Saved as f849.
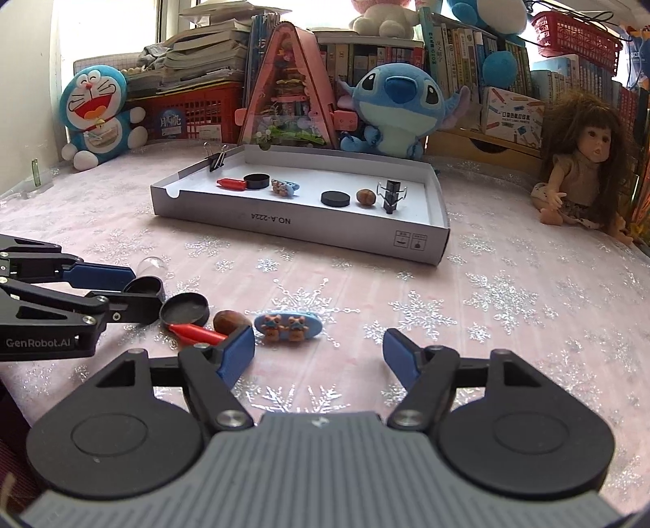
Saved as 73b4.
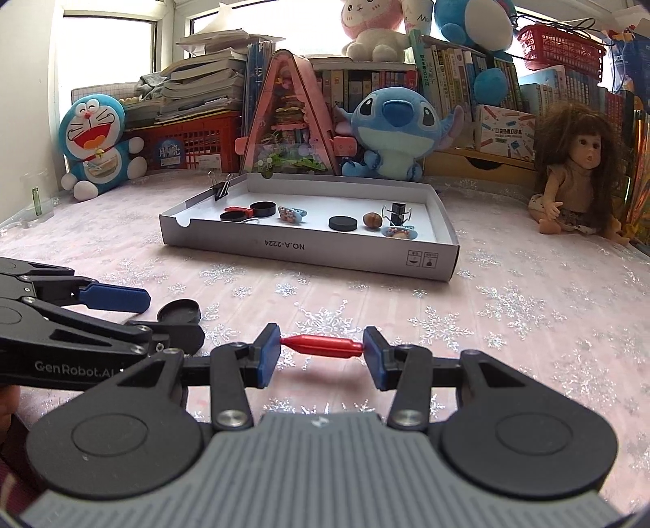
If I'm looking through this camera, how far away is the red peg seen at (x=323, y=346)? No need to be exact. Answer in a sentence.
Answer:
The depth of the red peg seen at (x=323, y=346) is 14cm.
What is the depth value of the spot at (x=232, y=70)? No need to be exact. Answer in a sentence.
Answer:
The distance between the lens and the spot at (x=232, y=70) is 52cm.
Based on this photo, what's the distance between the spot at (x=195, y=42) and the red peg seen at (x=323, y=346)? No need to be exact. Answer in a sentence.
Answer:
The Euclidean distance from the spot at (x=195, y=42) to the red peg seen at (x=323, y=346) measures 70cm.
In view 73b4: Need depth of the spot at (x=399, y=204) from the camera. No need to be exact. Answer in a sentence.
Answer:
Seen from the camera, the spot at (x=399, y=204) lies at a depth of 33cm.
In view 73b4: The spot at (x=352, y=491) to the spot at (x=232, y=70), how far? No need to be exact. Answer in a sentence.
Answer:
A straight line from the spot at (x=352, y=491) to the spot at (x=232, y=70) would be 67cm long.
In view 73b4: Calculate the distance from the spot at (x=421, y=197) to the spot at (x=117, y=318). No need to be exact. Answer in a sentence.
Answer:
The real-world distance between the spot at (x=421, y=197) and the spot at (x=117, y=318) is approximately 42cm.
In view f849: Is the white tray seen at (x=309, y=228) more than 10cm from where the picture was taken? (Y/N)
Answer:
Y
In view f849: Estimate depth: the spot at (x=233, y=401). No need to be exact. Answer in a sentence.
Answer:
The depth of the spot at (x=233, y=401) is 6cm.
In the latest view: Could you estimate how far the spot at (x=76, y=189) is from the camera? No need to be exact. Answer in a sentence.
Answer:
The spot at (x=76, y=189) sits 50cm from the camera.
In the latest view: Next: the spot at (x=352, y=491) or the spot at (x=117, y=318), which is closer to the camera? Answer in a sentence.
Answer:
Comparing the spot at (x=352, y=491) and the spot at (x=117, y=318), the smaller distance from the camera belongs to the spot at (x=352, y=491).
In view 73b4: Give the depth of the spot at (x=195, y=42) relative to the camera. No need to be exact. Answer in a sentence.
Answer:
Measured from the camera, the spot at (x=195, y=42) is 51cm away.
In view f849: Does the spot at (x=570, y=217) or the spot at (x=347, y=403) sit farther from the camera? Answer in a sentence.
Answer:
For the spot at (x=570, y=217) versus the spot at (x=347, y=403), the deeper object is the spot at (x=570, y=217).
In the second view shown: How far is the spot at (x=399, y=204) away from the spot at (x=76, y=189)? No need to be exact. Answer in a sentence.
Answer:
The distance of the spot at (x=399, y=204) from the spot at (x=76, y=189) is about 66cm.
